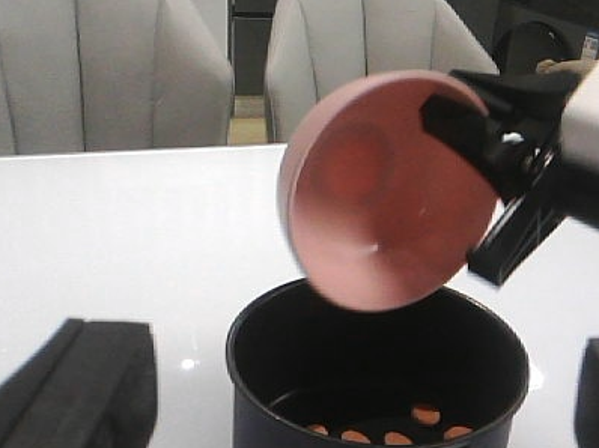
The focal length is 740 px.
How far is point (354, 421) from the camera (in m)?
0.485
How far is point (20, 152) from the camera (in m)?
1.240
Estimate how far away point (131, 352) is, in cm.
10.5
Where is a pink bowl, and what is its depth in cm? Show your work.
Pixel: (386, 209)
Edge pixels: (374, 75), (399, 306)
Size in the image = sqrt((399 - 374)^2 + (306 - 75)^2) = 232 px
Actual size ≈ 12.5 cm
Depth = focal length * actual size / size in the image = 740 * 12.5 / 232 = 39.9 cm
